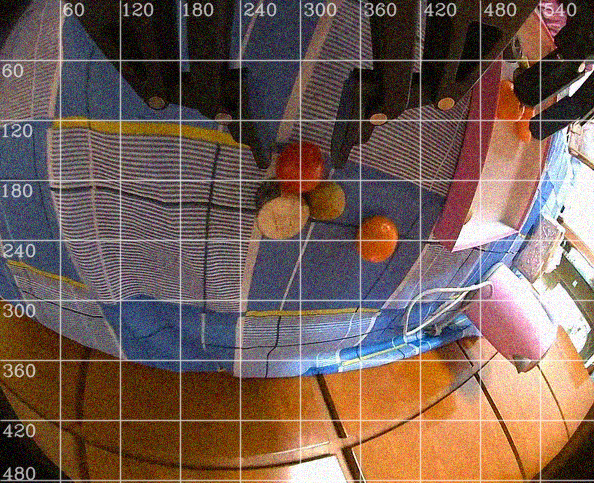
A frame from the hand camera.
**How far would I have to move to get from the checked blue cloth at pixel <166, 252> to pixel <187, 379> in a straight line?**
232 millimeters

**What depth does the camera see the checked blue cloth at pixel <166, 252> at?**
150 millimeters

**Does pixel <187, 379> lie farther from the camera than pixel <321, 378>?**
no

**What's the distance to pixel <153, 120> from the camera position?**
101 millimeters

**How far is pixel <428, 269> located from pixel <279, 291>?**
183 millimeters

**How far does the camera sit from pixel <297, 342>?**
240 millimeters

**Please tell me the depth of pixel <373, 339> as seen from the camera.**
309 millimeters

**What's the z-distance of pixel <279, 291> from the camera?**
205 millimeters

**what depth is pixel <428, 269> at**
250 millimeters

